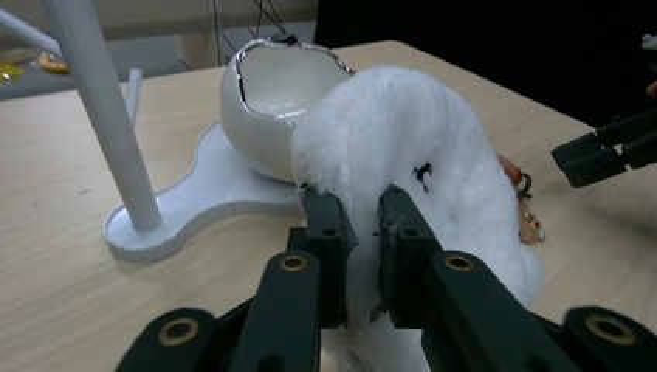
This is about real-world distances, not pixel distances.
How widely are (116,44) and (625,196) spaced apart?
2452mm

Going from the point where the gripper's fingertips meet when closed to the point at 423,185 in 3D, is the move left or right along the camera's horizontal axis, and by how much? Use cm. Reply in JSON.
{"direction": "right", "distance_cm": 3.2}

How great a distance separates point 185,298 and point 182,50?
1945 millimetres

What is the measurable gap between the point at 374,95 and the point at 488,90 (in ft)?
1.680

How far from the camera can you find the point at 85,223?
257 mm

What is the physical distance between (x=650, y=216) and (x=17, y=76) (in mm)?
2295

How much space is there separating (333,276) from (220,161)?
0.257 meters

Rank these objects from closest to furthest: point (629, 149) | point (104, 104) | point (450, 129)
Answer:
1. point (450, 129)
2. point (104, 104)
3. point (629, 149)

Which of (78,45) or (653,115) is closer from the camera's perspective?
(78,45)

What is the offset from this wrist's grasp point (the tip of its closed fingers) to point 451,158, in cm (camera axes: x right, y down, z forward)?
(4.6, -1.9, 4.0)

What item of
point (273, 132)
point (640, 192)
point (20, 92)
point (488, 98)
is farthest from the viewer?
point (20, 92)

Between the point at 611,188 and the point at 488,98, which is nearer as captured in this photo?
the point at 611,188

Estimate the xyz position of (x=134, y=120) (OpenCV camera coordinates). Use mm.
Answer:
(-122, -41, 212)

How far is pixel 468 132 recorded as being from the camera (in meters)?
0.157

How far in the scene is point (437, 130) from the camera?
143mm

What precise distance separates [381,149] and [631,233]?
13.83 inches

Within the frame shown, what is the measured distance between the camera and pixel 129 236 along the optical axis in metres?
0.236

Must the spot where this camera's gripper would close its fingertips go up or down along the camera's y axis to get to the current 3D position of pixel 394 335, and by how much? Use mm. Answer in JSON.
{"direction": "down", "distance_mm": 36}

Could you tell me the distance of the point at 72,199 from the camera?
0.274 m

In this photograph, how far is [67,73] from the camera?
1.694m

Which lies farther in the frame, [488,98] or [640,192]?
[488,98]

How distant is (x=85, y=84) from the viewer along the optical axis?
0.169m

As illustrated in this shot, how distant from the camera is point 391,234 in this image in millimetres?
81

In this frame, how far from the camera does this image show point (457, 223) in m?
0.156

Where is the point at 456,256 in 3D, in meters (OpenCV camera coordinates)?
(0.027, 0.015, 0.070)

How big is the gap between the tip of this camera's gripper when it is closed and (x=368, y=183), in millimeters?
15

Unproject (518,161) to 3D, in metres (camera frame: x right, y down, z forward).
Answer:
(0.225, -0.027, 0.391)
